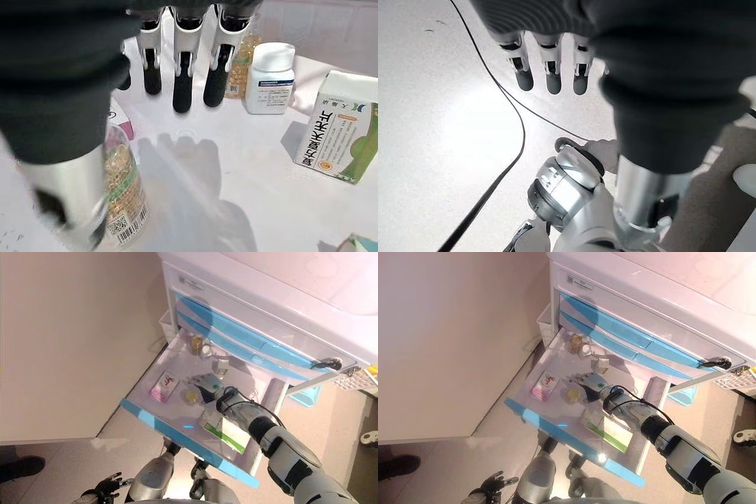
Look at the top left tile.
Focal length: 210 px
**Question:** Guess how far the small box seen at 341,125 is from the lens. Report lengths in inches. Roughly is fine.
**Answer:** ~6 inches

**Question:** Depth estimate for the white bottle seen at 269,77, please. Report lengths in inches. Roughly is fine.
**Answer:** ~8 inches

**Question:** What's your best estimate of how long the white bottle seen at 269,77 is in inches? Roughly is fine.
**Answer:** ~3 inches

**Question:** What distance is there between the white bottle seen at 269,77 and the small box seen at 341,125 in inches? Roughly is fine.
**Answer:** ~3 inches

